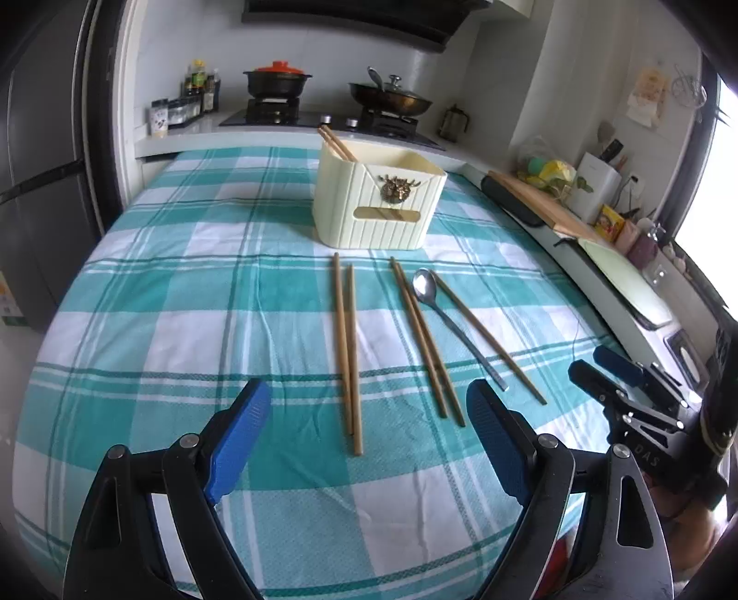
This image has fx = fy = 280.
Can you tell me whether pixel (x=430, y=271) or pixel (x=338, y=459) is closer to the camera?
pixel (x=338, y=459)
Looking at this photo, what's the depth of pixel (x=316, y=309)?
299 millimetres
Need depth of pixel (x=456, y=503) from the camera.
176 millimetres
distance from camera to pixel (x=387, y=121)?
883 millimetres
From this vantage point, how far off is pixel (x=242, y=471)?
166 millimetres
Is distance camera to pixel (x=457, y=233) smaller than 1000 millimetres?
yep
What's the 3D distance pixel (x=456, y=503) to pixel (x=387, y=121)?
1086 millimetres
